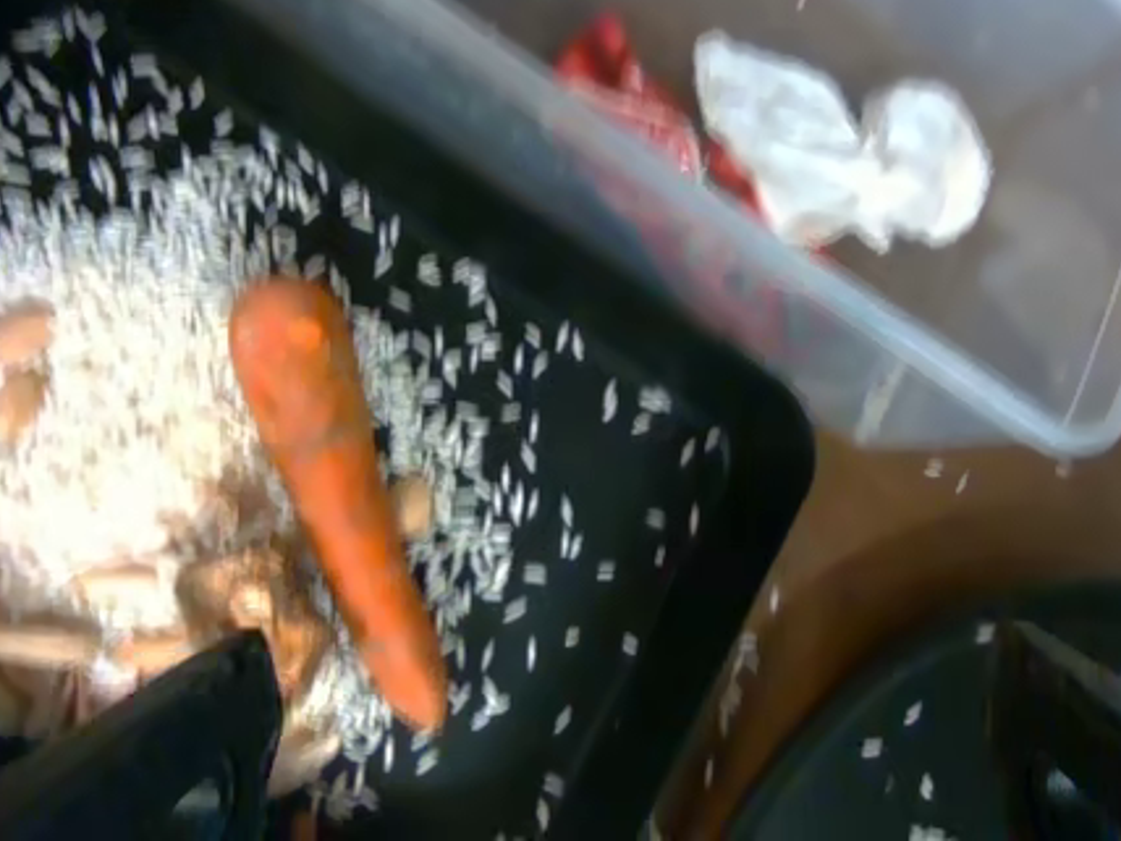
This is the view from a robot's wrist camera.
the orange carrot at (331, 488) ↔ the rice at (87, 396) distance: 7.2 centimeters
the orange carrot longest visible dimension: 12.1 centimeters
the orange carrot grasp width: 2.4 centimeters
